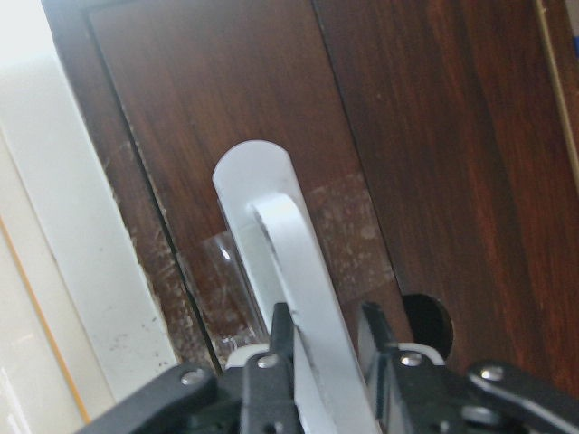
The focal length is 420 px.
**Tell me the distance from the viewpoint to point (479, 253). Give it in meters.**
Maybe 0.185 meters.

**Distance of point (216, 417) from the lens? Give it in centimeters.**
Close to 10.2 centimeters.

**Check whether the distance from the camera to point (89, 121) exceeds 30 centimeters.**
nope

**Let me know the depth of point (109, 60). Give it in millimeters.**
Point (109, 60) sits about 148 millimeters away.

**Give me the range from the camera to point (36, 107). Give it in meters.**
Roughly 0.149 meters from the viewpoint.

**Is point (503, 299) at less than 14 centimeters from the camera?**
nope

